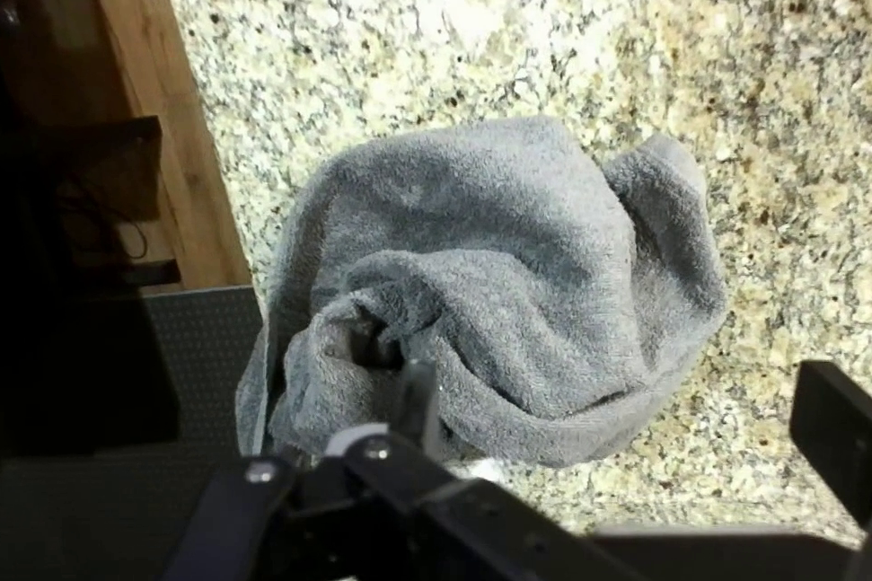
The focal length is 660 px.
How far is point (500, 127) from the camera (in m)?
0.451
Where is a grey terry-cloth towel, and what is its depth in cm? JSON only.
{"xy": [502, 225], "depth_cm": 42.2}
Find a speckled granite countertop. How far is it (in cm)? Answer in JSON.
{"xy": [870, 206], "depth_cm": 43.9}
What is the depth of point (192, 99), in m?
1.397
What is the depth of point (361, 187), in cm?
47.9
